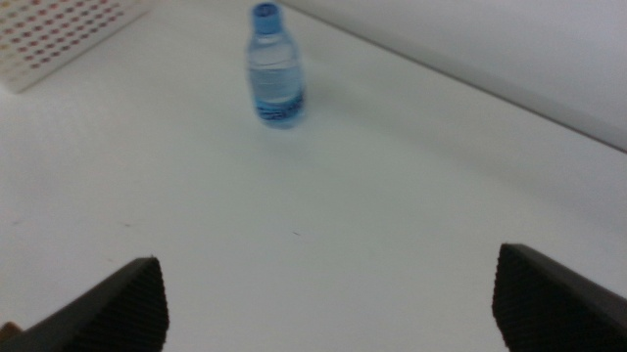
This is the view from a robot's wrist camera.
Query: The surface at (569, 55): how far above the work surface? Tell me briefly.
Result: Its height is 0.055 meters.
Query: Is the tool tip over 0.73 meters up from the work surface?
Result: no
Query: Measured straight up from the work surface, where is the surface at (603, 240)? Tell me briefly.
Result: It's 0.000 meters up.
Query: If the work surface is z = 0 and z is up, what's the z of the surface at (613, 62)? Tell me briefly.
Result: Its height is 0.068 meters.
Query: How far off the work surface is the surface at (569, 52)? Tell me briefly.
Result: Its height is 0.058 meters.
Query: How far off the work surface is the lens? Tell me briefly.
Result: The camera is at 0.465 meters.
